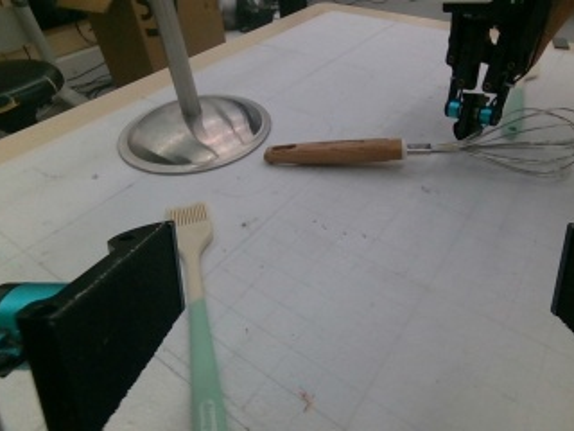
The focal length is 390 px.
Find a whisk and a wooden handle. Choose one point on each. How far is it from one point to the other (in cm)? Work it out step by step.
Whisk: pixel (540, 149), depth: about 36.0 cm
Wooden handle: pixel (363, 149), depth: about 32.5 cm
Gap in the image plane: about 16.8 cm
Depth gap = 36.0 - 32.5 = 3.5 cm
Distance = sqrt(gap in the image plane^2 + depth gap^2) = sqrt(16.8^2 + 3.5^2) = 17.2 cm
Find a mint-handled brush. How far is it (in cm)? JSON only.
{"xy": [189, 218], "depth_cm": 28.7}
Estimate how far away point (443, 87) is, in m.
0.458
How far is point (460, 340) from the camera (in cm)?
21.9
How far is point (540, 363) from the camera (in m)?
0.208
